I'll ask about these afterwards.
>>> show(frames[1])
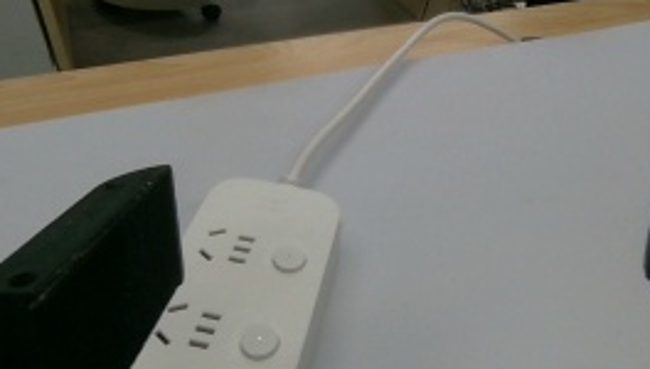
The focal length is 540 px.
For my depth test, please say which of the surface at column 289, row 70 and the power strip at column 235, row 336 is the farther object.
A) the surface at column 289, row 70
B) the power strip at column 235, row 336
A) the surface at column 289, row 70
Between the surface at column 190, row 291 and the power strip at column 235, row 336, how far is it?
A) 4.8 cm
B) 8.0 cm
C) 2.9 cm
C) 2.9 cm
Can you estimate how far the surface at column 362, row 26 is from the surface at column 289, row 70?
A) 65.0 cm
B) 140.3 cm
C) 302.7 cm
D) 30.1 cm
B) 140.3 cm
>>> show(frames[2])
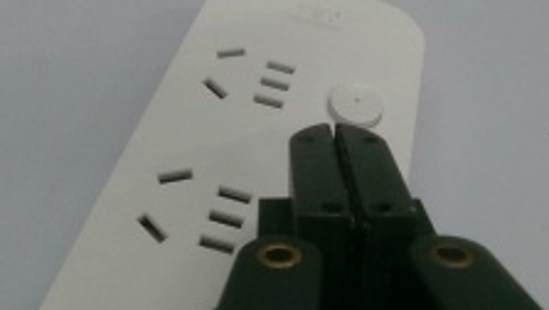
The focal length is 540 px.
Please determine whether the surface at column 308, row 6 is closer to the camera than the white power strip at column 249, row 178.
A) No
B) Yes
A) No
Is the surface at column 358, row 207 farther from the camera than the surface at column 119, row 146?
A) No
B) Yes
A) No
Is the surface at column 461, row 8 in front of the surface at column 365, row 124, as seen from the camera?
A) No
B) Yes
A) No
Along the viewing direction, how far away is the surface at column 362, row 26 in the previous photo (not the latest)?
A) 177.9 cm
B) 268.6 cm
A) 177.9 cm
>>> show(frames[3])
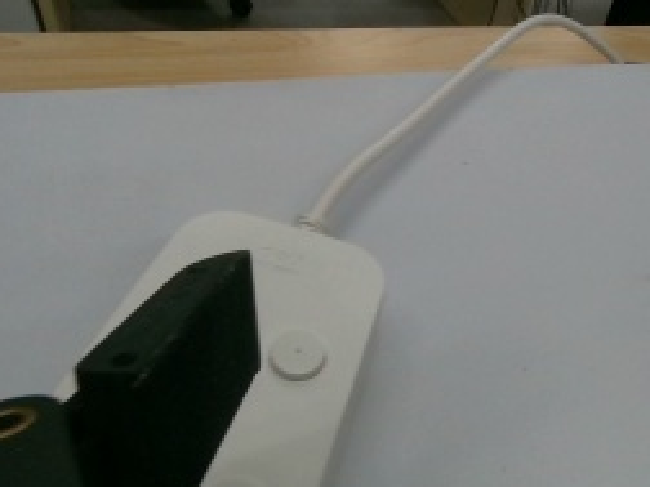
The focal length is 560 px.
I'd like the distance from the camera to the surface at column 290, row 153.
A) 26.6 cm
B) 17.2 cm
A) 26.6 cm
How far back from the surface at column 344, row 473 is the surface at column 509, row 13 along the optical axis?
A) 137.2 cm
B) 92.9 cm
A) 137.2 cm
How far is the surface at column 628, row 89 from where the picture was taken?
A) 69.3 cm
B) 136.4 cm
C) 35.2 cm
C) 35.2 cm
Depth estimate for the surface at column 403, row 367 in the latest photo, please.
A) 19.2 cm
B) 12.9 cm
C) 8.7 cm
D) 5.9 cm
A) 19.2 cm
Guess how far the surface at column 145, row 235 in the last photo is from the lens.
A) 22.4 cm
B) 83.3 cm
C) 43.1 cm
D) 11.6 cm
A) 22.4 cm
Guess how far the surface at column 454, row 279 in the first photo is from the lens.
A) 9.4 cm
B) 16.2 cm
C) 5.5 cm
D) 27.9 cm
D) 27.9 cm
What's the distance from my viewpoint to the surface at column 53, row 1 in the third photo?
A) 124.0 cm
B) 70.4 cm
A) 124.0 cm
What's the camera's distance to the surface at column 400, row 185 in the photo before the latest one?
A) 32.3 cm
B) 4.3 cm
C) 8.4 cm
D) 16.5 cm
C) 8.4 cm
